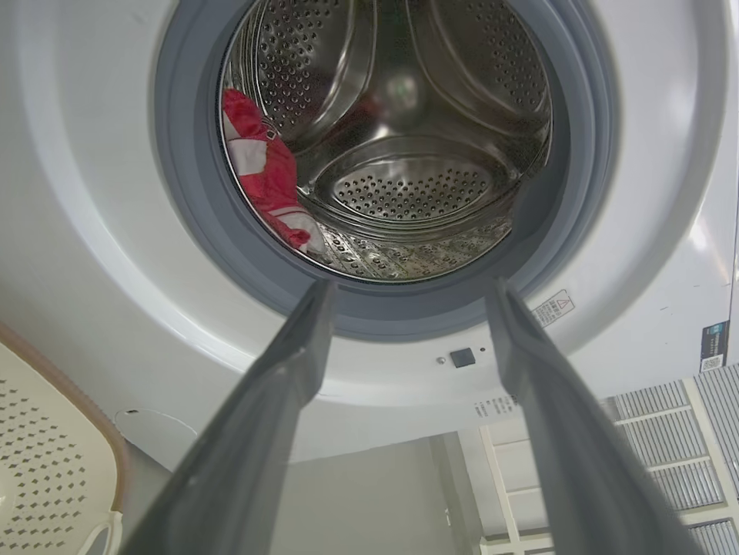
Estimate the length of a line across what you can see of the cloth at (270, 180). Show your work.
Real span ≈ 19.9 cm
Edges: (233, 88), (299, 250)
Span in pixels = √((299 − 233)² + (250 − 88)²) = 175 px
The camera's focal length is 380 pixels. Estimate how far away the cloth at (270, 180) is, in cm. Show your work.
Distance from the camera = focal length × real span / span in pixels = 380 × 19.9 / 175 = 43.2 cm
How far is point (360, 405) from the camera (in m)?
0.409
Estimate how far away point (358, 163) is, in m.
0.675
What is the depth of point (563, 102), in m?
0.262
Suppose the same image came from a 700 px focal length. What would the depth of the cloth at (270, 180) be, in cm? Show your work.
Distance from the camera = focal length × real span / span in pixels = 700 × 19.9 / 175 = 79.6 cm
